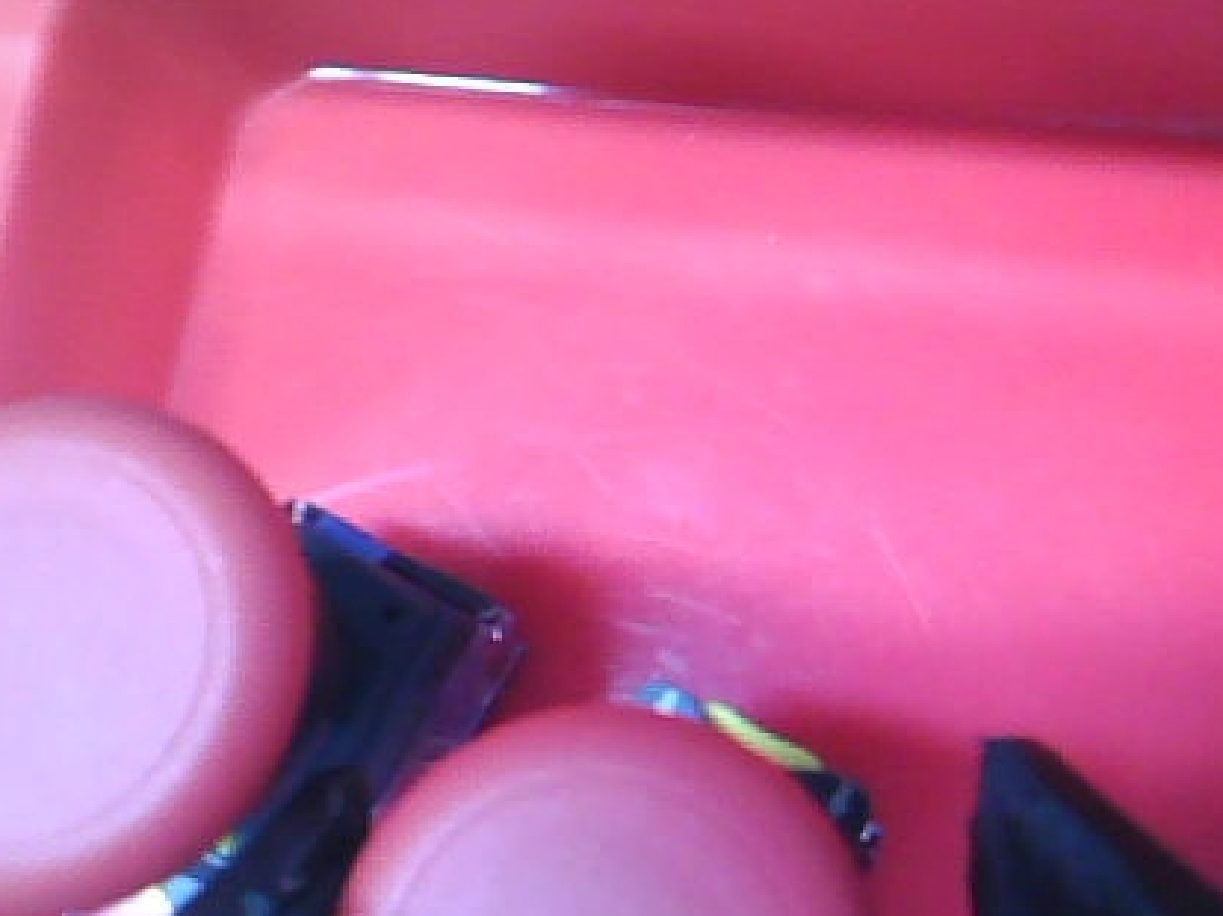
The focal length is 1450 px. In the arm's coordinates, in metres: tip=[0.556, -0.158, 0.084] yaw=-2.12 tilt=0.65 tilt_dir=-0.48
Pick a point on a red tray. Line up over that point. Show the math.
Red tray: pixel (878, 356)
Spot straight below the gripper: (698, 871)
Gap right in the picture: about 0.021 m
Gap up in the picture: about 0.063 m
Picture right, in the arm's axes = (cos(yaw), sin(yaw)) = (cos(-2.12), sin(-2.12)) = (-0.522, -0.853)
Picture up, in the arm's axes = (-sin(yaw), cos(yaw)) = (0.853, -0.522)
Move = gap right * picture right + gap up * picture up = 0.021 * (-0.522, -0.853) + 0.063 * (0.853, -0.522) = (0.043, -0.051) m
Target = tip + move = (0.556, -0.158) + (0.043, -0.051) = (0.599, -0.209) m
Distance to move = sqrt(0.043^2 + (-0.051)^2) = 0.067 m
Lined up to begin with (within 0.02 m)? 0.067 >= 0.02, so no
